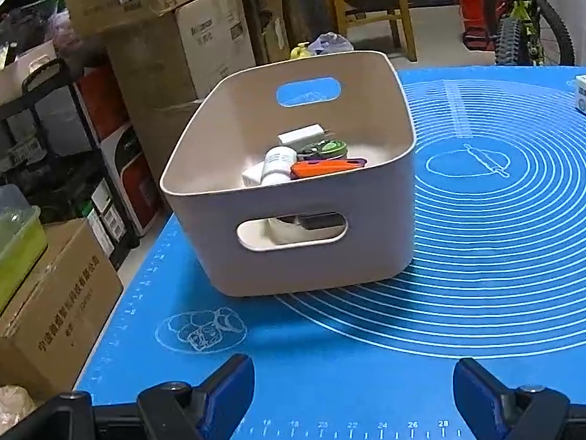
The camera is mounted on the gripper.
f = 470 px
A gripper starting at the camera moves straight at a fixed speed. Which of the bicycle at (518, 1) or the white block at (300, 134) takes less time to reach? the white block
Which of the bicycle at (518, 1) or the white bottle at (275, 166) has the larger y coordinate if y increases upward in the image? the bicycle
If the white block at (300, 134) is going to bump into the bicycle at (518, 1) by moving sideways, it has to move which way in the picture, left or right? right
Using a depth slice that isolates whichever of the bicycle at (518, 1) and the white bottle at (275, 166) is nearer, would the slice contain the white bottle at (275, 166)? yes
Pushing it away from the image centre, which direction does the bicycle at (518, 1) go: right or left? right
